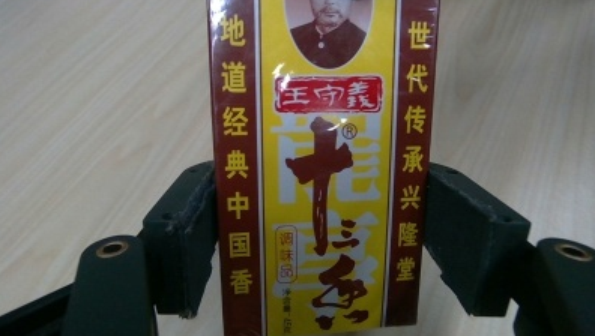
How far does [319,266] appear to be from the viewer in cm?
8.7

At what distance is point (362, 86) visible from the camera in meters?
0.08

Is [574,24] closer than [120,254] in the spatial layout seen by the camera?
No

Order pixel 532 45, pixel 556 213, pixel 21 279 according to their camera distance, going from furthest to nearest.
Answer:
pixel 532 45, pixel 21 279, pixel 556 213

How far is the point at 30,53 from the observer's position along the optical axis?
299mm

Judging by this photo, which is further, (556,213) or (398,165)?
(556,213)

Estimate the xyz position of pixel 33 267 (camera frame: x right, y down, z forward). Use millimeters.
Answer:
(-147, 56, 178)

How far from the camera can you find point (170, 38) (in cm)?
27.0

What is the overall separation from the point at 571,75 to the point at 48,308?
24.6 cm

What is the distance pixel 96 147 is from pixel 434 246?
0.22 meters

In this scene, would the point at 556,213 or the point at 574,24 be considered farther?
the point at 574,24

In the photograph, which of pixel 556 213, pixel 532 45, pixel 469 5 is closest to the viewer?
pixel 556 213

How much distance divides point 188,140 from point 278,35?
0.15 meters

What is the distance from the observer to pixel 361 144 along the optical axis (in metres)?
0.08

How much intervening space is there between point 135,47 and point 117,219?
16.3 cm

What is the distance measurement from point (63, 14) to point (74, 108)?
0.16 metres

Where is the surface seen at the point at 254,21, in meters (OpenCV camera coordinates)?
(-0.010, -0.034, 0.075)

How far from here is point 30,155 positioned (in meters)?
0.23

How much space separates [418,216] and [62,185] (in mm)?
219

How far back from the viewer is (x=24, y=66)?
0.29 metres

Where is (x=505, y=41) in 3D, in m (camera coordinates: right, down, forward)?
(0.130, -0.080, 0.205)

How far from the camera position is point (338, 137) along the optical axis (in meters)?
0.08

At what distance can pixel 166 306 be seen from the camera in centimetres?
6.8
